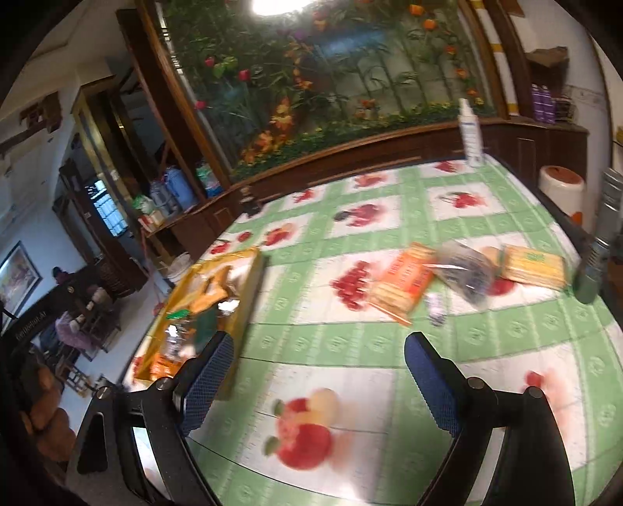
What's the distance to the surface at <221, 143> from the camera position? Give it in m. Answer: Roughly 1.367 m.
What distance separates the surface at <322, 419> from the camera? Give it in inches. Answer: Roughly 7.7 in.
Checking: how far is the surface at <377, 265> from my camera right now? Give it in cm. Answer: Roughly 33.6 cm.
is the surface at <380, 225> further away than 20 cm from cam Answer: Yep.
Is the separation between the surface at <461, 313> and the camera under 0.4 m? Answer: Yep.
